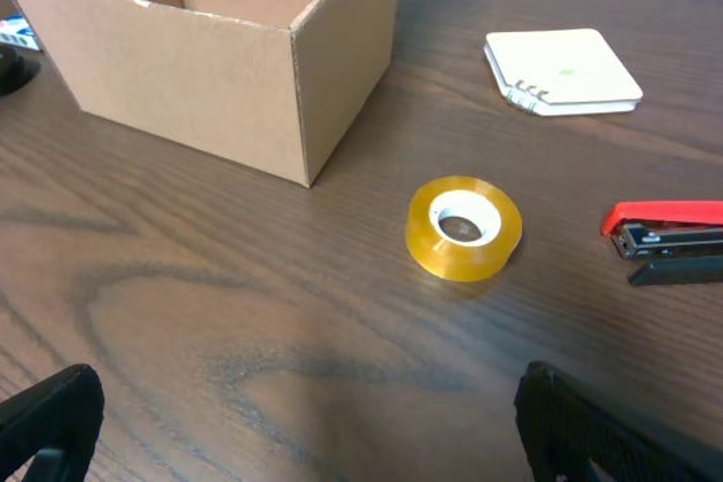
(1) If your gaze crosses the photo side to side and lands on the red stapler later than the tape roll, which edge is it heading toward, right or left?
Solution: right
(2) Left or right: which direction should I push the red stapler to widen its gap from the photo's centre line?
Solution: right
